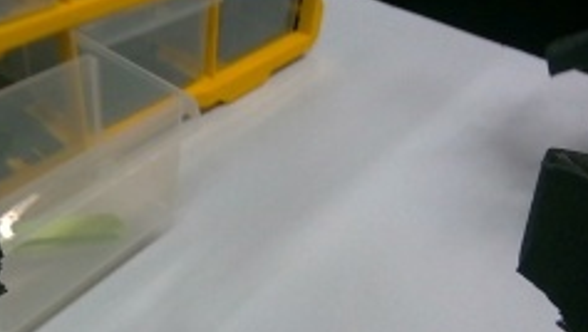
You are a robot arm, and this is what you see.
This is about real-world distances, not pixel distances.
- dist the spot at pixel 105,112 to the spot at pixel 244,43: 0.172 m
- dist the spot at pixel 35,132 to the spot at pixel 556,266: 0.250 m
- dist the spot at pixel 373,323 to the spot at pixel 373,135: 0.171 m
